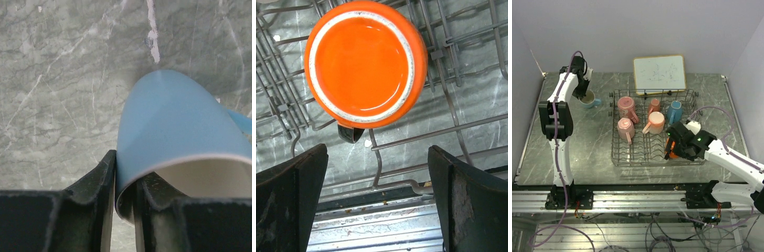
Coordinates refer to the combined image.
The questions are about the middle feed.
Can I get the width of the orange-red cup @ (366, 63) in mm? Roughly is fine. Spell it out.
Seventy-nine millimetres.
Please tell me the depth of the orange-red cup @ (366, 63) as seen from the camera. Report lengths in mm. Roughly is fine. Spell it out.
One hundred thirty-four millimetres.
